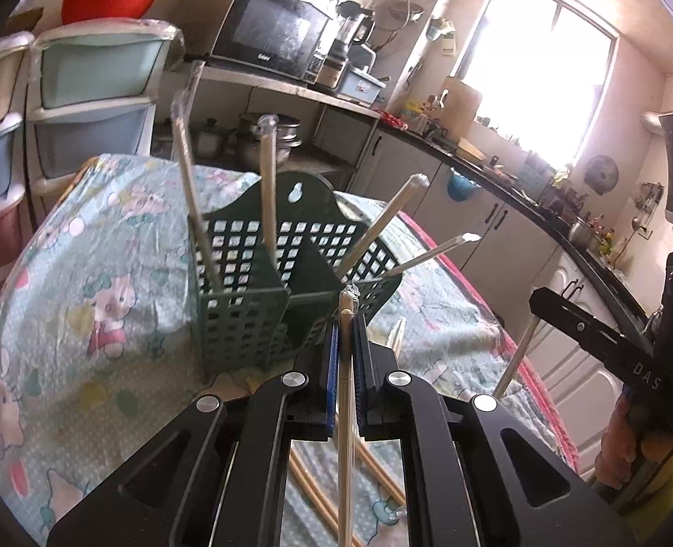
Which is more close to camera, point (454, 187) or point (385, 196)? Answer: point (454, 187)
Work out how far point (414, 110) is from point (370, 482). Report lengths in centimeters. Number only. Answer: 209.4
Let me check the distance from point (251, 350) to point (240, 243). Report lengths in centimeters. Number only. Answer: 9.1
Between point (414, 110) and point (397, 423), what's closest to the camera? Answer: point (397, 423)
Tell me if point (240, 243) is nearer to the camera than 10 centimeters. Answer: No
